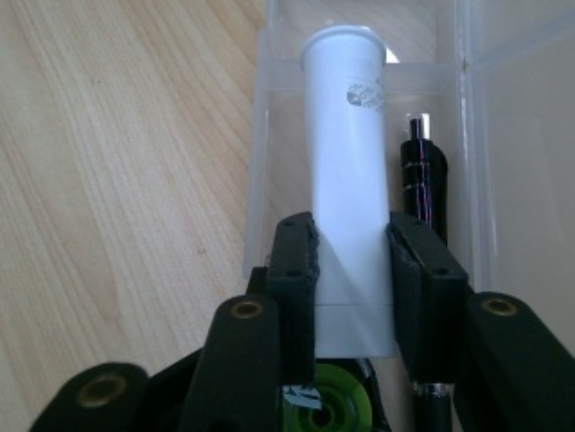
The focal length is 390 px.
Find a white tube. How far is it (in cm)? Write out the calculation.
Pixel: (347, 170)
Endpoints: (343, 25), (353, 356)
Apparent size = √((353 - 343)² + (356 - 25)²) = 331 px
Actual size ≈ 7.2 cm
Distance from the camera = focal length × actual size / apparent size = 390 × 7.2 / 331 = 8.5 cm
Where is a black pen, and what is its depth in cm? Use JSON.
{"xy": [423, 170], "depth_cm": 13.7}
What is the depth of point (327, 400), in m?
0.12
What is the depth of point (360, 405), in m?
0.12
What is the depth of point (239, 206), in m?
0.15
